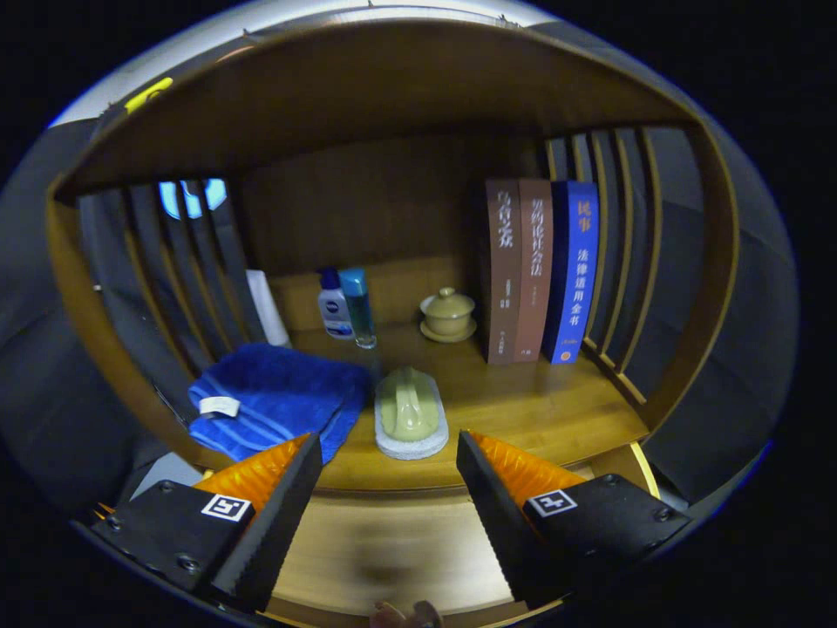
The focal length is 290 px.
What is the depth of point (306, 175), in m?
0.382
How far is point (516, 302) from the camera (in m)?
0.312
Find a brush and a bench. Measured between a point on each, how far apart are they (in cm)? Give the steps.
Brush: at (410, 414), depth: about 25.5 cm
Bench: at (540, 410), depth: about 27.5 cm
Difference in the image plane: about 15.0 cm
Depth difference = 27.5 - 25.5 = 2.0 cm
Distance = sqrt(difference in the image plane^2 + depth difference^2) = sqrt(15.0^2 + 2.0^2) = 15.1 cm
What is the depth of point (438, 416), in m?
0.265
